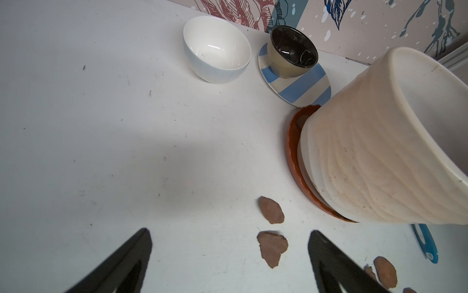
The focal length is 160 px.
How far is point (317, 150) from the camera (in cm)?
24.8
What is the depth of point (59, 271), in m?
0.16
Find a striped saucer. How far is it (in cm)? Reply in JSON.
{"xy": [304, 89], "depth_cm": 39.2}
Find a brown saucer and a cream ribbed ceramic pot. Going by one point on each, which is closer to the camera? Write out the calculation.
Brown saucer: at (293, 157), depth ≈ 29.1 cm
Cream ribbed ceramic pot: at (380, 152), depth ≈ 17.6 cm
Compare the depths: 17.6 < 29.1
Closer: cream ribbed ceramic pot
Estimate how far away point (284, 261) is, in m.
0.23
